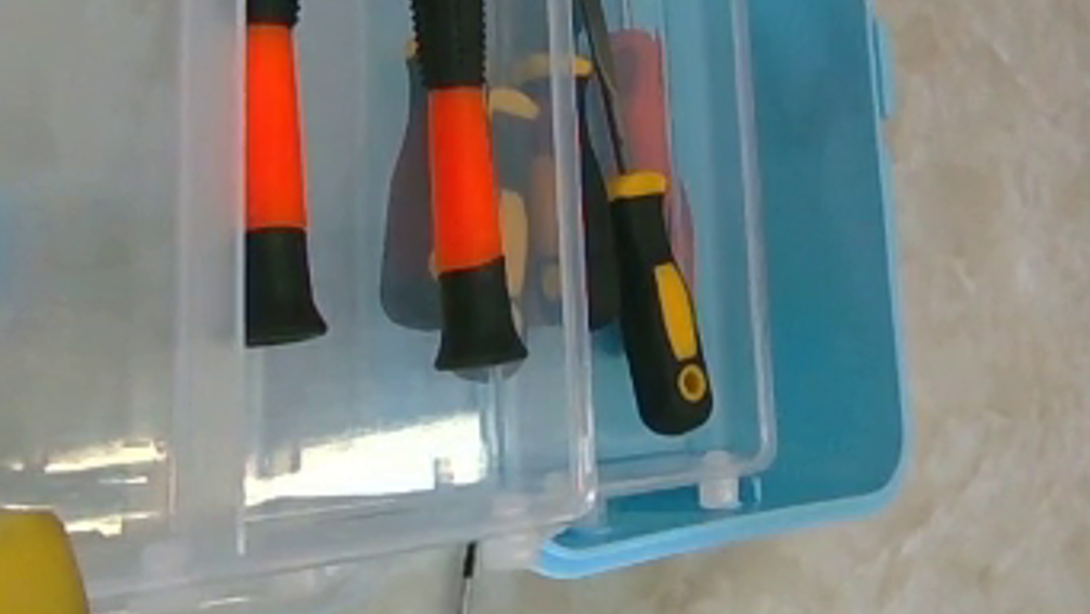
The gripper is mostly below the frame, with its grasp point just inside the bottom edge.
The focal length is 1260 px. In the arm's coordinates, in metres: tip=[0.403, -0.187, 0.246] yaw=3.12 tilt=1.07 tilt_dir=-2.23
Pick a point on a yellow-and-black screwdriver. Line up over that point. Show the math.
Yellow-and-black screwdriver: pixel (663, 334)
Going straight down, the gripper lands at: (101, 563)
Error right in the image ≈ 0.133 m
Error up in the image ≈ 0.051 m
Image right, in the arm's axes = (cos(yaw), sin(yaw)) = (cos(3.12), sin(3.12)) = (-1.000, 0.022)
Image up, in the arm's axes = (-sin(yaw), cos(yaw)) = (-0.022, -1.000)
Move = error right × image right + error up × image up = 0.133 × (-1.000, 0.022) + 0.051 × (-0.022, -1.000) = (-0.134, -0.048) m
Goal = tip + move = (0.403, -0.187) + (-0.134, -0.048) = (0.269, -0.235) m
Length of the move = √((-0.134)² + (-0.048)²) = 0.142 m
Already lined up (within 0.02 m)? 0.142 ≥ 0.02, so no
